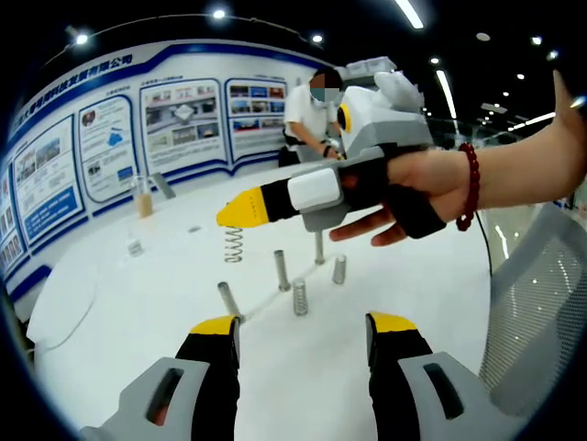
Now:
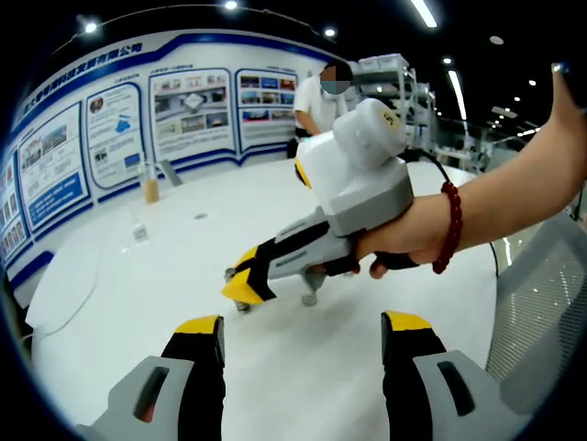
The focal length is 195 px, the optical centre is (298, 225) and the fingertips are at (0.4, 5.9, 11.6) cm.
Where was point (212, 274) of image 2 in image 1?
[206, 288]
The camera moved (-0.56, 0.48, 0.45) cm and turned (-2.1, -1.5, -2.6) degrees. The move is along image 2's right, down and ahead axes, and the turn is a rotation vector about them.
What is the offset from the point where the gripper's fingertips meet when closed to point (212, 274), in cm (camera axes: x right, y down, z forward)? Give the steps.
Same point in image 1: (206, 288)
Lens distortion: too large to triangulate
Depth by eye ≈ 26.1 cm
Right of the camera ≈ -12.7 cm
Down from the camera ≈ 7.2 cm
Offset = (right, down, depth) − fingertips = (-12.7, 7.2, 26.1) − (0.4, 5.9, 11.6) = (-13.1, 1.3, 14.5) cm
Between the fingers? no
